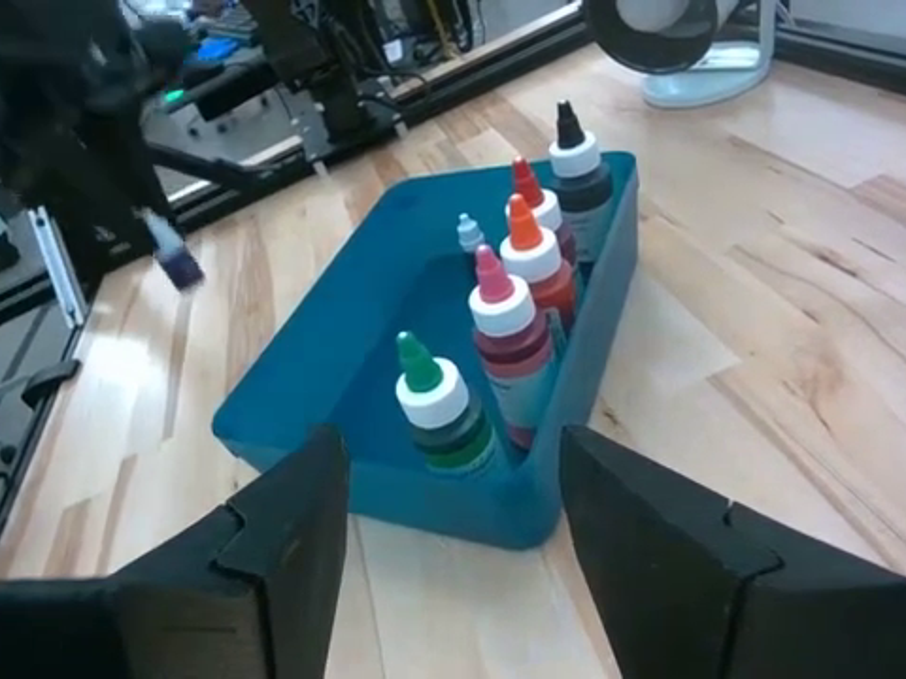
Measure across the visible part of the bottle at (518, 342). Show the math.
Actual size ~ 3.3 cm
Opposite edges: (479, 356), (547, 333)
Apparent size = sqrt((547 - 479)**2 + (356 - 333)**2) = 72 px
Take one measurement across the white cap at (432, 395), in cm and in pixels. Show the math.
Actual size ~ 2.7 cm
Opposite edges: (403, 410), (462, 381)
Apparent size = sqrt((462 - 403)**2 + (410 - 381)**2) = 66 px
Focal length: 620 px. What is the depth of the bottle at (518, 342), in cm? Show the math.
Depth = focal length * actual size / apparent size = 620 * 3.3 / 72 = 28.4 cm
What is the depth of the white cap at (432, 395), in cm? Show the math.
Depth = focal length * actual size / apparent size = 620 * 2.7 / 66 = 25.4 cm
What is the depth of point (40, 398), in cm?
59.1
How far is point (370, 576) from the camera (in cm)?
30.8
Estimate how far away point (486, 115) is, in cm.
68.6
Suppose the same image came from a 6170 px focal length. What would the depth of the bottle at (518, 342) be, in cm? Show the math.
Depth = focal length * actual size / apparent size = 6170 * 3.3 / 72 = 282.8 cm
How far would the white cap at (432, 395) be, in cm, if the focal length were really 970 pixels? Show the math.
Depth = focal length * actual size / apparent size = 970 * 2.7 / 66 = 39.7 cm
